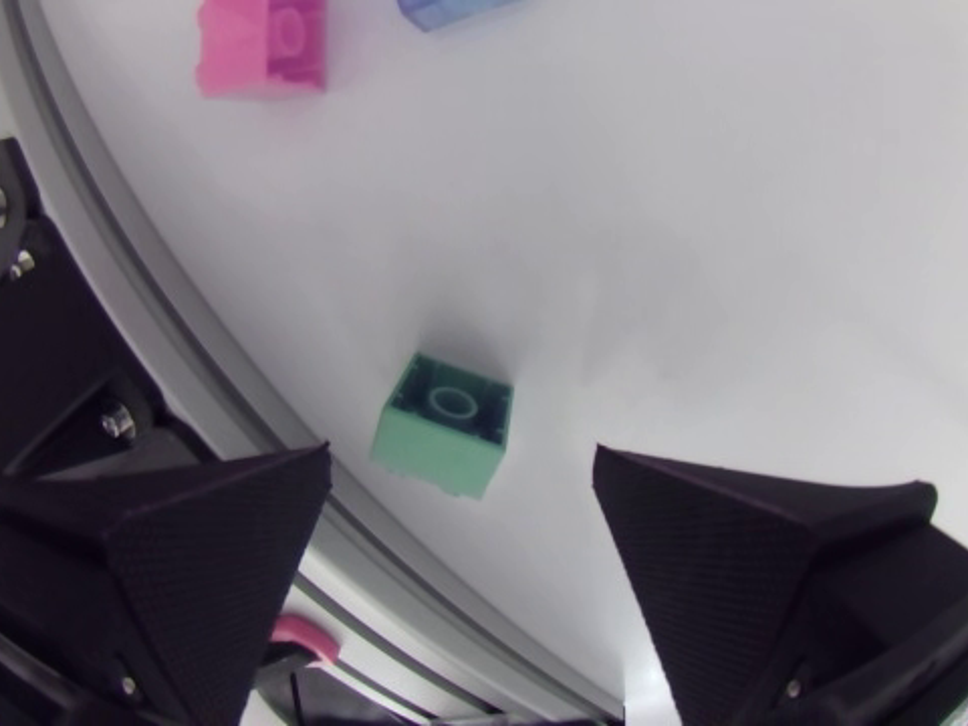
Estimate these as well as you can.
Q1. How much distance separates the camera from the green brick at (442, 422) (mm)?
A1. That's 117 mm.

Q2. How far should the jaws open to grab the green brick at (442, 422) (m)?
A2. I'd estimate 0.030 m.

